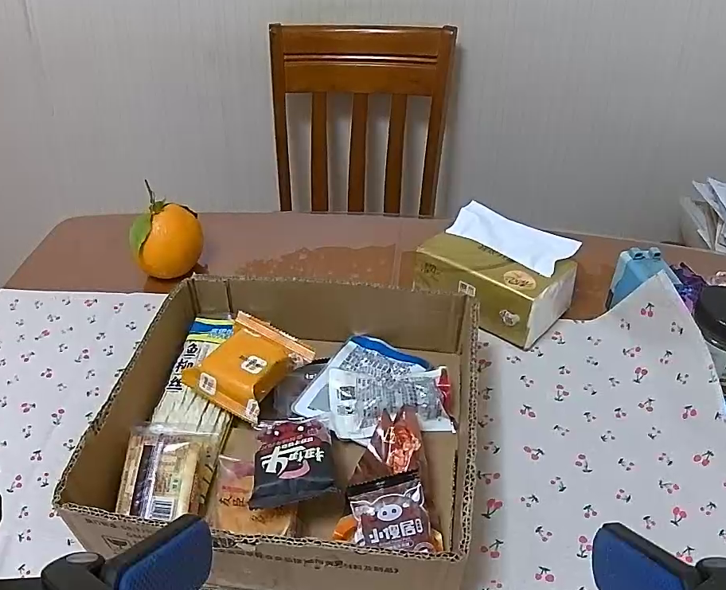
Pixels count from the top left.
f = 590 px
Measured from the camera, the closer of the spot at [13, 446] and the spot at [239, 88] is the spot at [13, 446].
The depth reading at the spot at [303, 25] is 1.20 m.
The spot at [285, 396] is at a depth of 0.45 m.
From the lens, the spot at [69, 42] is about 1.25 m away.
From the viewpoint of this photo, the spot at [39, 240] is 1.61 m away.
